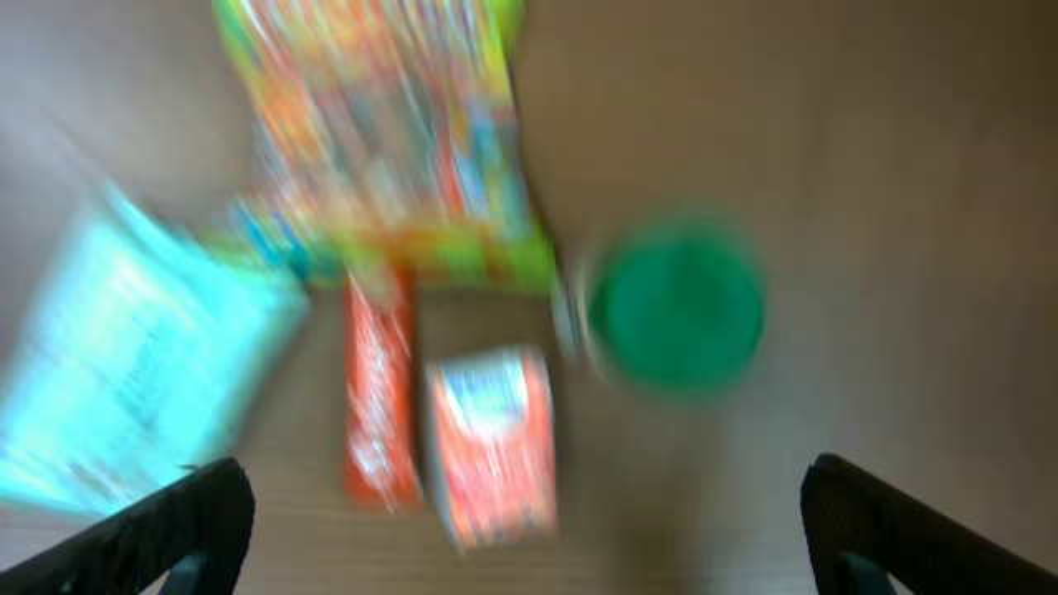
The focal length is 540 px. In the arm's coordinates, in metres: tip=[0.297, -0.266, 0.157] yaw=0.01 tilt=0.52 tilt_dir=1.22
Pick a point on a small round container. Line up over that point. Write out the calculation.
Small round container: at (658, 291)
Going straight down, the gripper lands at: (464, 386)
Error right in the picture ≈ 0.063 m
Error up in the picture ≈ 0.039 m
Picture right, in the arm's axes = (cos(yaw), sin(yaw)) = (cos(0.01), sin(0.01)) = (1.000, 0.010)
Picture up, in the arm's axes = (-sin(yaw), cos(yaw)) = (-0.010, 1.000)
Move = error right · picture right + error up · picture up = 0.063 · (1.000, 0.010) + 0.039 · (-0.010, 1.000) = (0.063, 0.040) m
New position = tip + move = (0.297, -0.266) + (0.063, 0.040) = (0.360, -0.226) m
Distance to move = √(0.063² + 0.040²) = 0.075 m
Lined up already (within 0.02 m)? 0.075 ≥ 0.02, so no
